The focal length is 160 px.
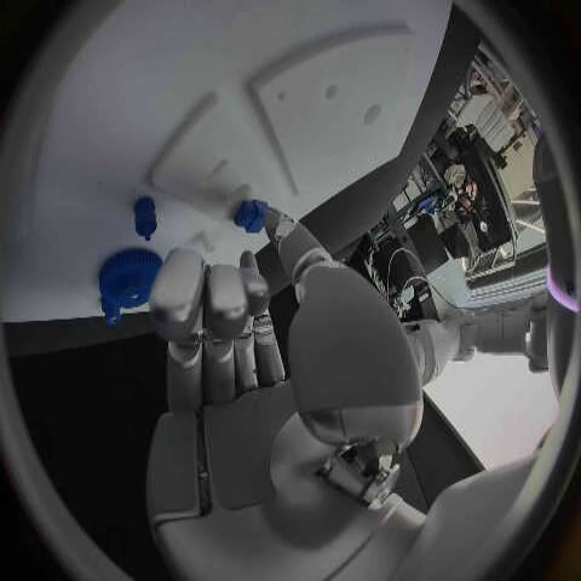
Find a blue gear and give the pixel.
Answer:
(127, 275)

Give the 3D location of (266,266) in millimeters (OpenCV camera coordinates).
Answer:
(-37, -38, 322)

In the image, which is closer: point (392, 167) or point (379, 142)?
point (379, 142)

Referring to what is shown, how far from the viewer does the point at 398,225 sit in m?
0.936

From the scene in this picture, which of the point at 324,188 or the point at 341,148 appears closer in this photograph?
the point at 341,148

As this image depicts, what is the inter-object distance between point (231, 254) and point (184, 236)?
0.077 metres

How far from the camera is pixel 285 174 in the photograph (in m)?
0.123

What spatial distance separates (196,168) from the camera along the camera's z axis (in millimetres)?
74

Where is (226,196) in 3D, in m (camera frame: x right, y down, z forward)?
(-0.042, -0.054, 0.106)

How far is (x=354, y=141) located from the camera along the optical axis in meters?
0.116

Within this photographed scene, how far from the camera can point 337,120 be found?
3.52 inches

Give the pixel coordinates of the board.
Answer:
[182, 98]

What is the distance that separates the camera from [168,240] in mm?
112

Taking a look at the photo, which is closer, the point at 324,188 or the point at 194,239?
the point at 194,239

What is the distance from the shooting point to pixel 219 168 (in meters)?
0.083

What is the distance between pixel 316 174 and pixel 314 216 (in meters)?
0.091

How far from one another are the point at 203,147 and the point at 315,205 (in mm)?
156

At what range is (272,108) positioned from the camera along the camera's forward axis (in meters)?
0.066

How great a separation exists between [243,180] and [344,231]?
349 mm
